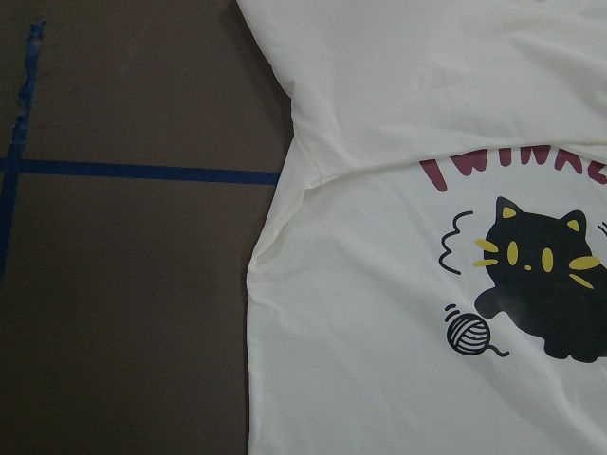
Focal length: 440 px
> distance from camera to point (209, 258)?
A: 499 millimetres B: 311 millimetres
B
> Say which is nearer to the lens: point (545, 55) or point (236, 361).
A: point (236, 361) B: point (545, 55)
A
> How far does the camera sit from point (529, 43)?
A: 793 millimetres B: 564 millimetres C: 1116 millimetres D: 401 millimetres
D
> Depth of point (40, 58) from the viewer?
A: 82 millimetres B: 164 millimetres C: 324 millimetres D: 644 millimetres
C
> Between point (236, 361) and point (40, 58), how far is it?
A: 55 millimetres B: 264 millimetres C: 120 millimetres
B
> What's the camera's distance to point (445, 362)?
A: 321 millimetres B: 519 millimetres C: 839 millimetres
A
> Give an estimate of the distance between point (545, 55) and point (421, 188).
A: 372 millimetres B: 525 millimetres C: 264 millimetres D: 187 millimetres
D
